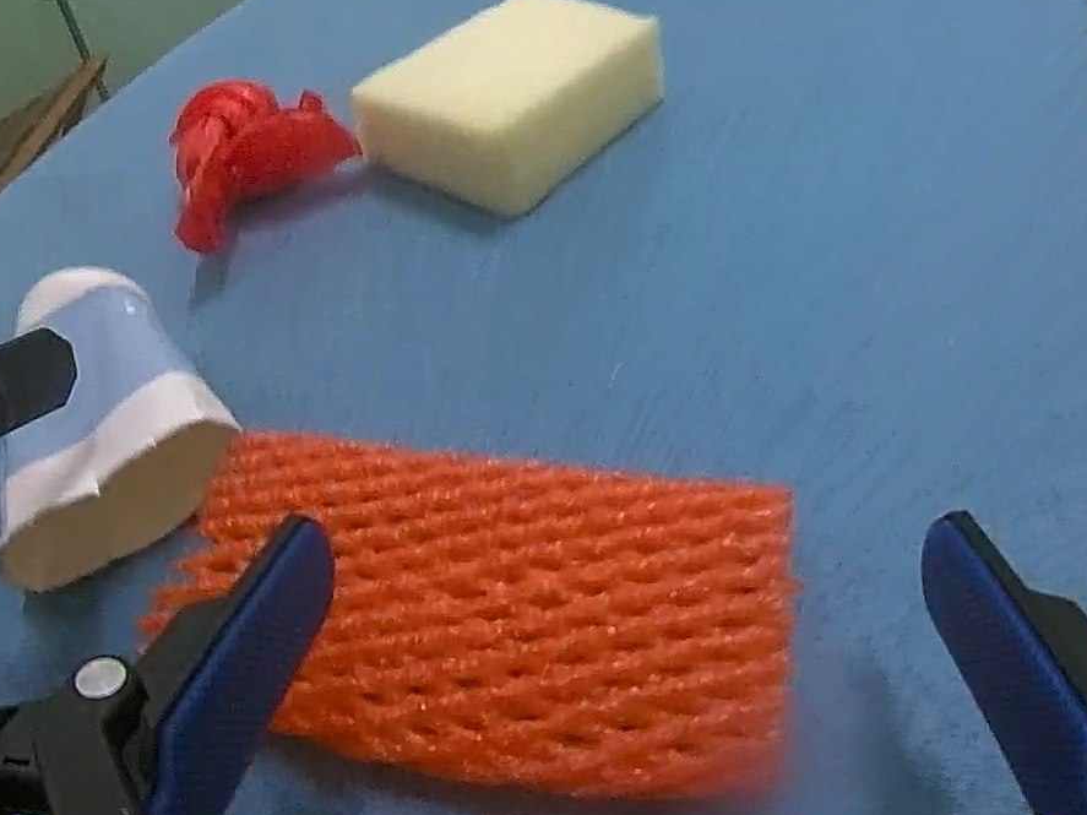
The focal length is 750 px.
1. which way does the pale yellow foam block located at (494, 112) need to move to get to the blue cloth located at (835, 277)? left or right?
Right.
2. Would the robot find the pale yellow foam block located at (494, 112) narrow enough for its fingers, which open to 6 inches?
Yes.
3. To get the pale yellow foam block located at (494, 112) to the blue cloth located at (835, 277), which way does it have to go in the frame: down or up?
Down.
